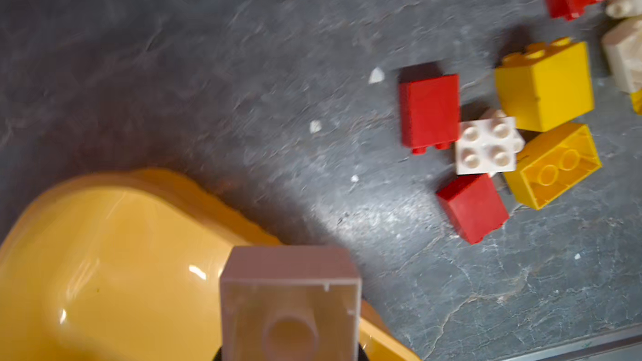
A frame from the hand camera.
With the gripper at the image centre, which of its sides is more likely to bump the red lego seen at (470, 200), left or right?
Right
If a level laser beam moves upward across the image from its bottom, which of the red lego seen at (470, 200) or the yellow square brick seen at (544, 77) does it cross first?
The red lego
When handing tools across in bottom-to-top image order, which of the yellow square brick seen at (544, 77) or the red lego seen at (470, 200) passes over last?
The yellow square brick
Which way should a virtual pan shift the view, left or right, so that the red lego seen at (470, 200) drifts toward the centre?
Right
